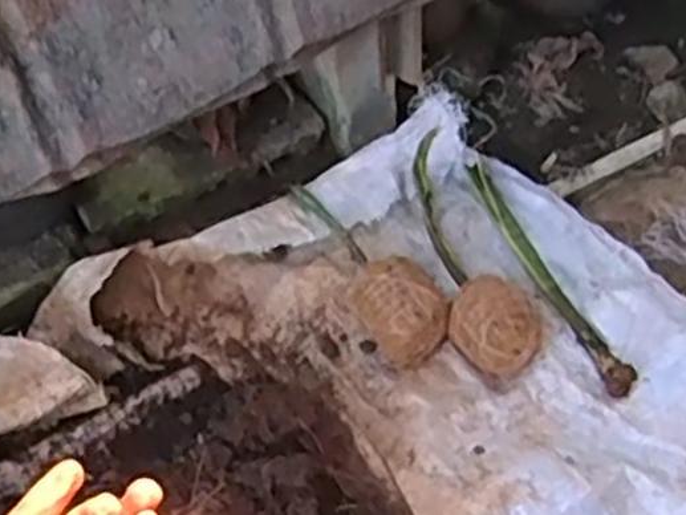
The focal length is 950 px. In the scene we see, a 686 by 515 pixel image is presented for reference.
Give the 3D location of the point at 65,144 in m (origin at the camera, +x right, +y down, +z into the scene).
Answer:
(-0.208, -0.085, 0.707)

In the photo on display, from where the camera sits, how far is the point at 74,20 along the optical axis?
2.198ft

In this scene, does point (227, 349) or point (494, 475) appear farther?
point (227, 349)

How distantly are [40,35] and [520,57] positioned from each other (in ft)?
2.126

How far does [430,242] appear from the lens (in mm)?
960

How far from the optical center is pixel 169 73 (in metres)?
0.731

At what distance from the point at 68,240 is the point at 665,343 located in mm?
575

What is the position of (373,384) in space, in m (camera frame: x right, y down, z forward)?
(0.028, 0.119, 0.890)

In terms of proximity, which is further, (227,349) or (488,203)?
(488,203)

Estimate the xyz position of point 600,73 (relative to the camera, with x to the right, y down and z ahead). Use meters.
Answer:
(0.302, -0.216, 1.123)

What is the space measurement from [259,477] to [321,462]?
55 mm

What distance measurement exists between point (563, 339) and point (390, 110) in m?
0.310

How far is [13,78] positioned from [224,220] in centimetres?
35.7

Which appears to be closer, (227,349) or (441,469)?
(441,469)

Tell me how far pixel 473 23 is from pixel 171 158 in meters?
0.389

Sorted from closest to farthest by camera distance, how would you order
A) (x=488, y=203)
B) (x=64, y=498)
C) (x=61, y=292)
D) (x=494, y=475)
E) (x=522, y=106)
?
(x=64, y=498)
(x=494, y=475)
(x=61, y=292)
(x=488, y=203)
(x=522, y=106)

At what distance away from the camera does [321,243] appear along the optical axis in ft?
3.213

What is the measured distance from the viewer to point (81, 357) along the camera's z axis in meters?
0.903

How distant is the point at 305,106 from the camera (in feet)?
3.371

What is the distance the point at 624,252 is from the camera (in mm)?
960

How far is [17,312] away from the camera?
2.924ft

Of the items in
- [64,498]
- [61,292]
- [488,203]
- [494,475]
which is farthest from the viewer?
[488,203]

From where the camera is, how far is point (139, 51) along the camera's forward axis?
2.329ft
